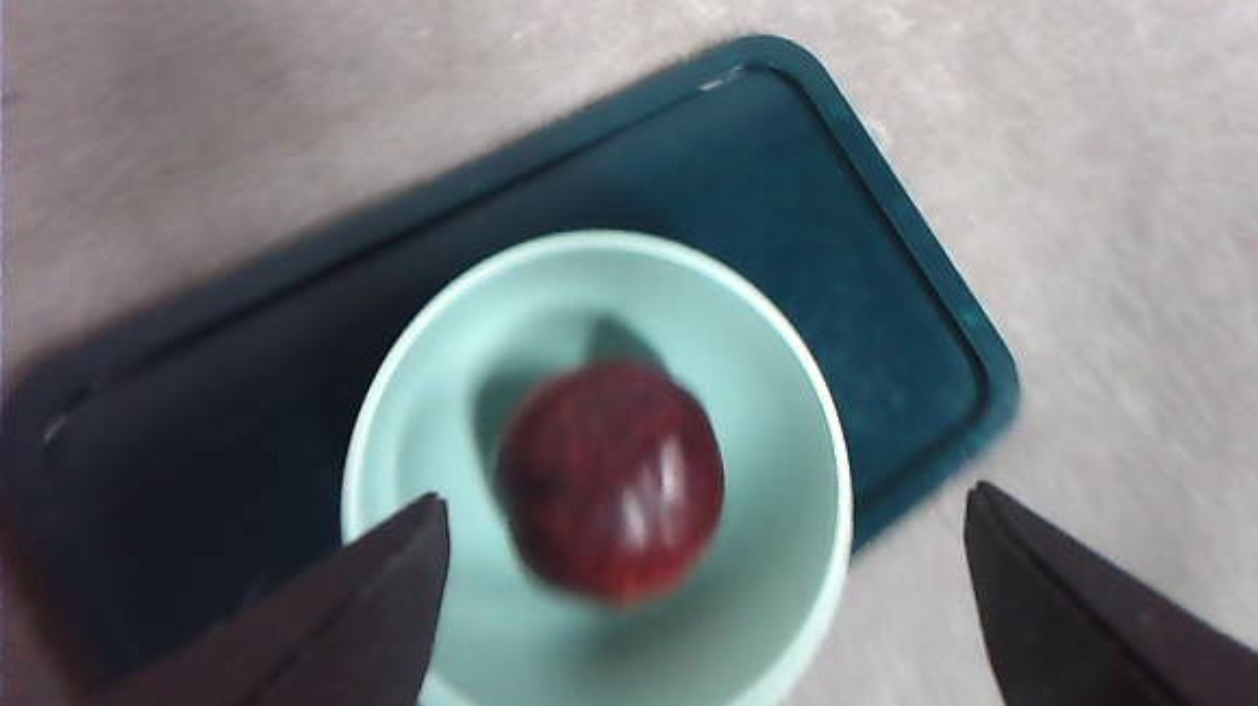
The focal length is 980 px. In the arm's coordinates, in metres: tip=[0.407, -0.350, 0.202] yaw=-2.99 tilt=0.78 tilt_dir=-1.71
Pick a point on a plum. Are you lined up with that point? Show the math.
Plum: pixel (611, 481)
Where the gripper would land if lowered vertically: (571, 596)
Offset right in the image ≈ 0.007 m
Offset up in the image ≈ 0.025 m
Image right, in the arm's axes = (cos(yaw), sin(yaw)) = (cos(-2.99), sin(-2.99)) = (-0.989, -0.151)
Image up, in the arm's axes = (-sin(yaw), cos(yaw)) = (0.151, -0.989)
Move = offset right × image right + offset up × image up = 0.007 × (-0.989, -0.151) + 0.025 × (0.151, -0.989) = (-0.003, -0.026) m
New position = tip + move = (0.407, -0.350) + (-0.003, -0.026) = (0.404, -0.376) m
Distance to move = √((-0.003)² + (-0.026)²) = 0.026 m
Lined up (within 0.02 m)? 0.026 ≥ 0.02, so no
